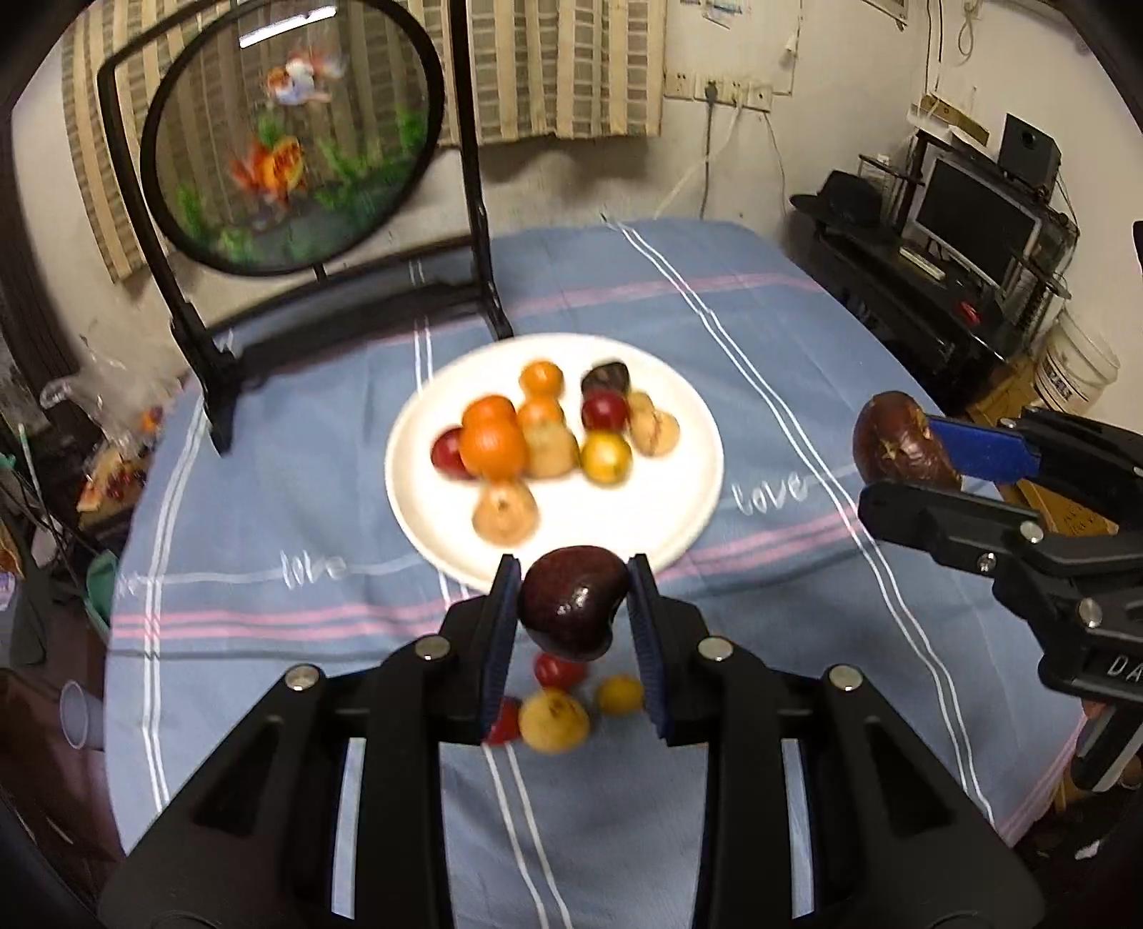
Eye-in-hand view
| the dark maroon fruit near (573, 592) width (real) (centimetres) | 2.5 |
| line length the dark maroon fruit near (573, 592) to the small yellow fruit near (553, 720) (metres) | 0.148 |
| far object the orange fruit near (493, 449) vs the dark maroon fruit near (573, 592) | orange fruit |
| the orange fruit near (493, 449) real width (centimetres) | 4.5 |
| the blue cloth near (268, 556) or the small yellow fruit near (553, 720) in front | small yellow fruit |
